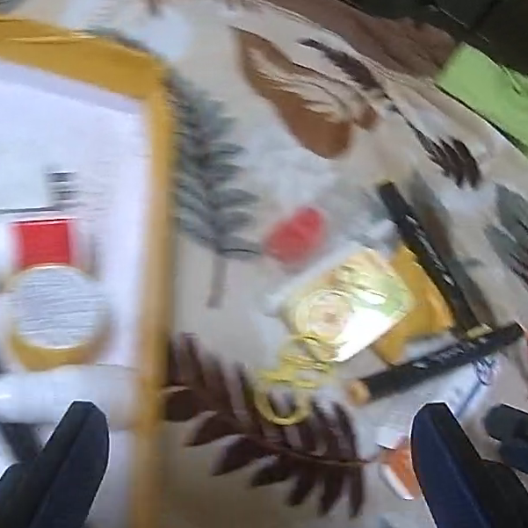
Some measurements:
Q1. Identify the direction, left or right, in which the gold packet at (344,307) must move to be horizontally centred in the picture.
[A] left
[B] right
A1. A

Q2. Robot gripper fingers open to 0.045 m: is the gold packet too wide to fit between them?
[A] Yes
[B] No
A2. A

